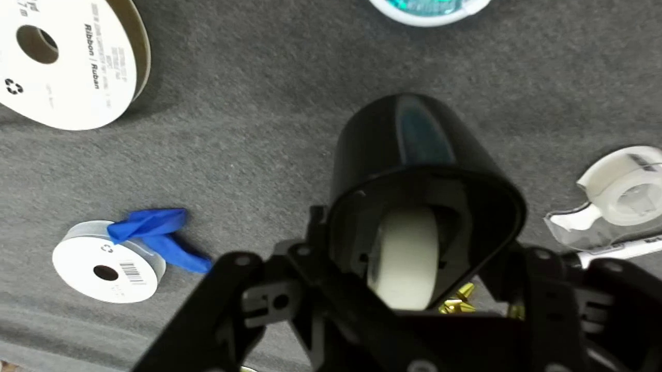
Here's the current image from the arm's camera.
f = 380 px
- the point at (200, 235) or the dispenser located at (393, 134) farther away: The point at (200, 235).
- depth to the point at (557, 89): 22.4cm.
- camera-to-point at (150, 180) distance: 27.7cm.
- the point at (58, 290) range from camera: 36.1cm.
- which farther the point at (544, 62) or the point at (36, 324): The point at (36, 324).
